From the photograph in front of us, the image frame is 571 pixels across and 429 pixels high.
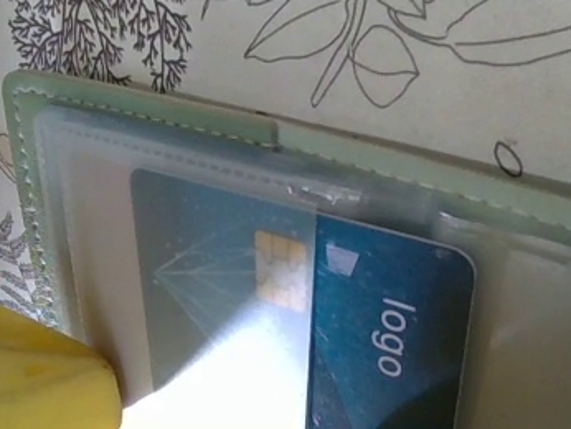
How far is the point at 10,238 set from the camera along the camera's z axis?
0.494ft

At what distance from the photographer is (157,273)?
116 millimetres

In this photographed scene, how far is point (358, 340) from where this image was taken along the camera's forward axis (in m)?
0.093

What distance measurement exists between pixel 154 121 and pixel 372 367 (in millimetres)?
52

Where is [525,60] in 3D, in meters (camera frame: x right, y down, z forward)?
(0.026, -0.017, 0.070)

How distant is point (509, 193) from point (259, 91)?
1.50 inches

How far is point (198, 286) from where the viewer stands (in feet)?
0.360

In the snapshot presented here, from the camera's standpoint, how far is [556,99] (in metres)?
0.069

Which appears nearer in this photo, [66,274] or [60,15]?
[60,15]

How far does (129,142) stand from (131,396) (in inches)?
2.15

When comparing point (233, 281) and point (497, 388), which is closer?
point (497, 388)

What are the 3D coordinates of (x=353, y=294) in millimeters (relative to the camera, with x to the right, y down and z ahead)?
(10, 11, 91)

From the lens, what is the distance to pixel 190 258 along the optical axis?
0.109 m

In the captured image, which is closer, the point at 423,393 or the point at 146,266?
the point at 423,393

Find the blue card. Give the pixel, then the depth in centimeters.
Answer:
(396, 329), 8.8 centimeters

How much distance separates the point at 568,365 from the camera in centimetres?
7.6

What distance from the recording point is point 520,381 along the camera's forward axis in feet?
0.264

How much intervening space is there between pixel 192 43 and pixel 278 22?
0.054 ft
